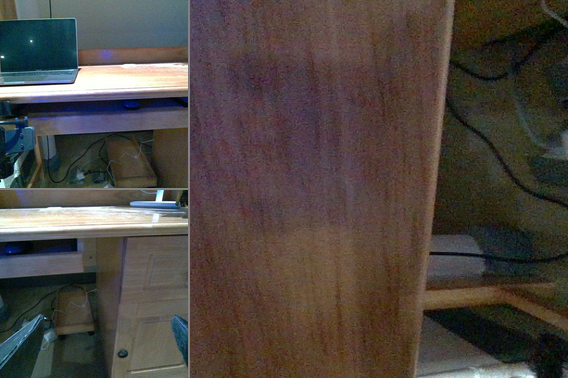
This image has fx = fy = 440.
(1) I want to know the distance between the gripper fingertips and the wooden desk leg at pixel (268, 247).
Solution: About 0.046 meters straight-line.
